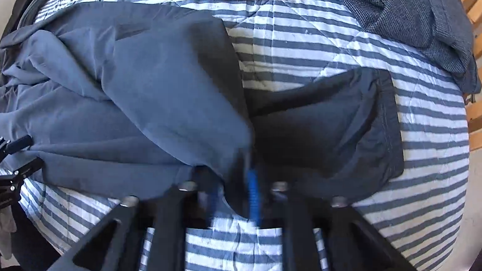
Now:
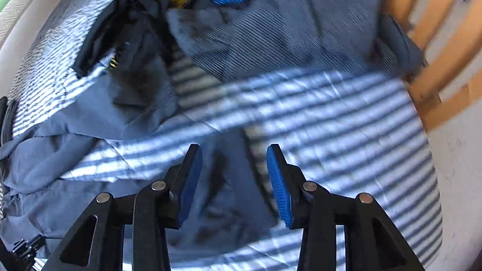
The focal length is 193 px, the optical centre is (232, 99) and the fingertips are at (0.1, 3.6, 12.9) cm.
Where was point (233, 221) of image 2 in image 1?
[382, 157]
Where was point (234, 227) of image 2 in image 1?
[381, 165]
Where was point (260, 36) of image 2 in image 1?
[408, 10]
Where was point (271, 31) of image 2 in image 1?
[414, 12]
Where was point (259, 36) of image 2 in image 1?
[407, 10]
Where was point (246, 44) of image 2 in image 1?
[397, 10]
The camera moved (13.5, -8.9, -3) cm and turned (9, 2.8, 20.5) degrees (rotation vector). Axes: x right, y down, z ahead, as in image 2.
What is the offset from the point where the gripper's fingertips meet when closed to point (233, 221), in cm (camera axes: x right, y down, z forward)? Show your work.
In image 1: (382, 157)
Lens distortion: too large to triangulate
Depth by eye ≈ 16.5 cm
Right of the camera ≈ 0.0 cm
Down from the camera ≈ 12.1 cm
From the fingertips = (right, down, depth) - fingertips = (0.0, 12.1, 16.5) - (0.1, 3.6, 12.9) = (-0.1, 8.5, 3.6) cm
Would the fingertips close on that exact spot? no
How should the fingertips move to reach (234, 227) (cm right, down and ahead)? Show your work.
In image 1: (381, 165)
Lens distortion: too large to triangulate
Depth by eye ≈ 16.0 cm
Right of the camera ≈ 0.2 cm
Down from the camera ≈ 12.5 cm
From the fingertips = (right, down, depth) - fingertips = (0.2, 12.5, 16.0) - (0.1, 3.6, 12.9) = (0.1, 8.9, 3.1) cm
Would the fingertips close on that exact spot? no
